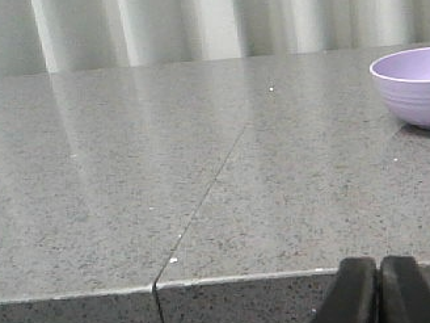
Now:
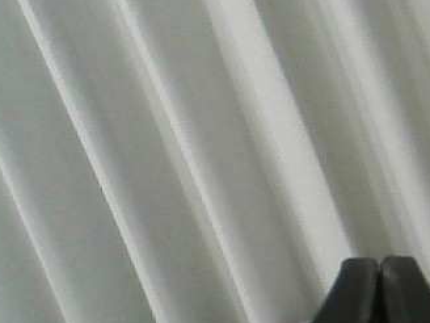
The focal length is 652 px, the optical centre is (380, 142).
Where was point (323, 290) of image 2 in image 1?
[202, 43]
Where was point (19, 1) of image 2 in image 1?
out of view
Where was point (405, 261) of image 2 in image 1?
on the gripper
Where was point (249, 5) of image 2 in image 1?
out of view
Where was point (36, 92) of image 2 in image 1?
out of view
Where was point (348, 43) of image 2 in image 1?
out of view
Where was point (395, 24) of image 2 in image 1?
out of view
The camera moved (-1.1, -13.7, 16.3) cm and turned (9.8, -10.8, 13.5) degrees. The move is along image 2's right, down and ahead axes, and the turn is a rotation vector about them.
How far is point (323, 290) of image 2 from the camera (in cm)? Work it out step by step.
Same point in image 1: (202, 43)
Lens distortion: small
With the camera's turn undone = (202, 43) rotated by (-9.8, 10.8, -13.5) degrees = (325, 184)
Parallax in y = 184 - 290 = -106 px
Pixels from centre = 184 - 142 = 42 px
Depth = (focal length * move down - pixels from centre * move ahead) / parallax = (652 * (-13.7) - 42 * 16.3) / (-106) = (-8932.4 - 684.6) / (-106) = -9617 / (-106) = 90.7 cm
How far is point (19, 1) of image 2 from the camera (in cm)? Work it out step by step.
Same point in image 1: out of view, so can't triangulate
Depth ~ 81.9 cm
